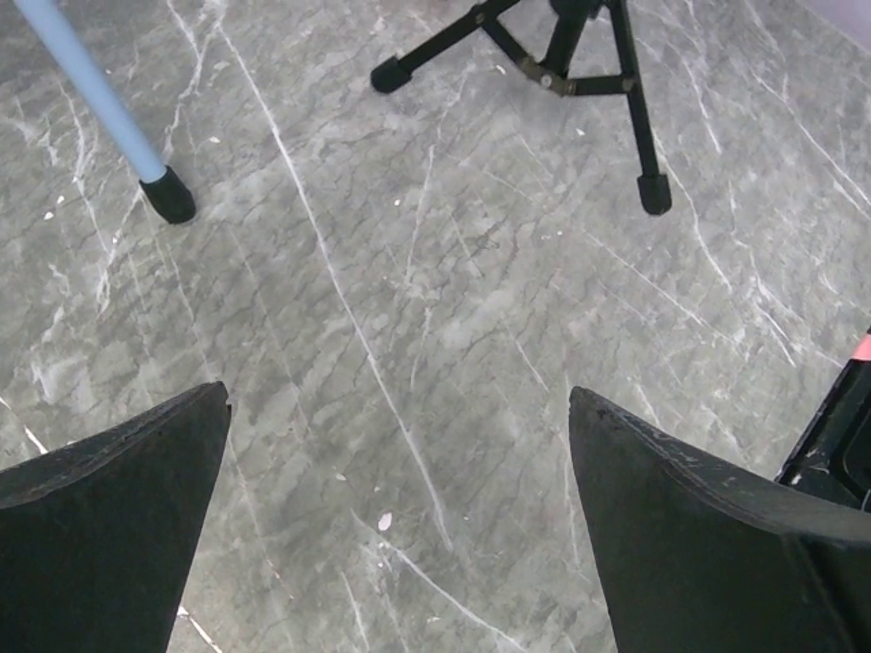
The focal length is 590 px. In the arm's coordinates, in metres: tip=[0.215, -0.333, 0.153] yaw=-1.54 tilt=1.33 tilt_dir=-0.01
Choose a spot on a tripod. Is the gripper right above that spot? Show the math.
Tripod: pixel (547, 71)
Where the gripper would land: (353, 491)
Offset right in the image ≈ 0.086 m
Offset up in the image ≈ 0.212 m
Image right, in the arm's axes = (cos(yaw), sin(yaw)) = (cos(-1.54), sin(-1.54)) = (0.031, -1.000)
Image up, in the arm's axes = (-sin(yaw), cos(yaw)) = (1.000, 0.031)
Move = offset right × image right + offset up × image up = 0.086 × (0.031, -1.000) + 0.212 × (1.000, 0.031) = (0.215, -0.079) m
Goal = tip + move = (0.215, -0.333) + (0.215, -0.079) = (0.430, -0.412) m
Distance to move = √(0.215² + (-0.079)²) = 0.229 m
Lined up (within 0.02 m)? 0.229 ≥ 0.02, so no
